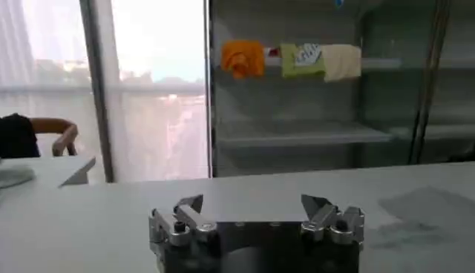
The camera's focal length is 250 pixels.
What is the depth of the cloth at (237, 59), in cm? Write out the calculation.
Actual size ≈ 18.1 cm
Opposite edges: (221, 59), (263, 59)
Size in pixels = 263 - 221 = 42 px
Depth = focal length × actual size / size in pixels = 250 × 18.1 / 42 = 107.7 cm
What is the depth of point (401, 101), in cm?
120.6
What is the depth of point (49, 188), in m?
0.52
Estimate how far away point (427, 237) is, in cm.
36.7
